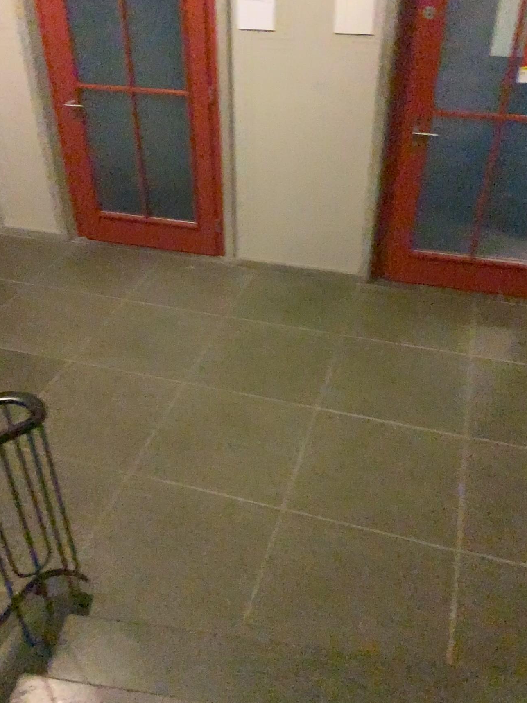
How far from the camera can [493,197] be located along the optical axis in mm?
3838

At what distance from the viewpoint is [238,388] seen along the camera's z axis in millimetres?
3512

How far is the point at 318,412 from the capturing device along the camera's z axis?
3345 mm

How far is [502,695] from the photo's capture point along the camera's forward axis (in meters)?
2.07

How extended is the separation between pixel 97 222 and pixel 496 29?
288cm

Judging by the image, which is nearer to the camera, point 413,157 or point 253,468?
point 253,468

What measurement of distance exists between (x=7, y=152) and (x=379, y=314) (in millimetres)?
2824

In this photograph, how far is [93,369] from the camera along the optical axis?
3.64 meters

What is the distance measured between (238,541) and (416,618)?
0.75 m

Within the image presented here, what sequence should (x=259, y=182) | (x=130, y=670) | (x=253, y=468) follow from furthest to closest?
(x=259, y=182) > (x=253, y=468) > (x=130, y=670)

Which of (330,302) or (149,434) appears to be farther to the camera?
(330,302)

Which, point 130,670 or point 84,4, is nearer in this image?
point 130,670

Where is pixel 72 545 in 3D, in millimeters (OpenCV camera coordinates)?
(-777, 787, 2661)

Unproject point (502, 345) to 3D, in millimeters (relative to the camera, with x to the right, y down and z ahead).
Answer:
(1388, -36, 3815)

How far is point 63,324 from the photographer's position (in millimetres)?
4020

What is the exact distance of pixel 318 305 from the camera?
4161 mm

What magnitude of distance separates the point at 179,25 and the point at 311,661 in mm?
3424

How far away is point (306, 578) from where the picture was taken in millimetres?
2575

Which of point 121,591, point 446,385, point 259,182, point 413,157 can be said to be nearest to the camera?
point 121,591

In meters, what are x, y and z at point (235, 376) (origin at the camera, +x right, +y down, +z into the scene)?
(-0.16, 0.14, 3.60)

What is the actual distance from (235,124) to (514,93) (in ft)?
5.26

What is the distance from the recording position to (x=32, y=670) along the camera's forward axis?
6.97 feet

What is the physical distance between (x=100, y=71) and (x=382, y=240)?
211 cm
